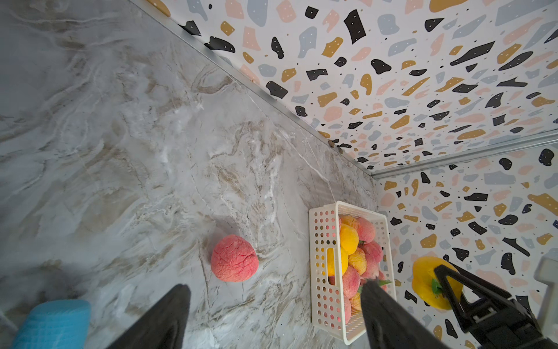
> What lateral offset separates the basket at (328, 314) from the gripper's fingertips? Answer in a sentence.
The lateral offset of the basket at (328, 314) from the gripper fingertips is 10.2 cm right.
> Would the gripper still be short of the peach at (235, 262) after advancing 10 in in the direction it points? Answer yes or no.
no
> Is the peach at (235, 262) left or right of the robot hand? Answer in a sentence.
To line up with the peach at (235, 262), the gripper must shift left.
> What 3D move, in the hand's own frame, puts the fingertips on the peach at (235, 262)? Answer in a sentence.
The fingertips will meet the peach at (235, 262) after a gripper-frame move of 5.3 cm left, 11.6 cm down and 12.1 cm forward.
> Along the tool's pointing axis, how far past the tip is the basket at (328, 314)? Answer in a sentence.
Depth-wise, along the approach, the basket at (328, 314) lies in front of the fingers by 16.5 cm.
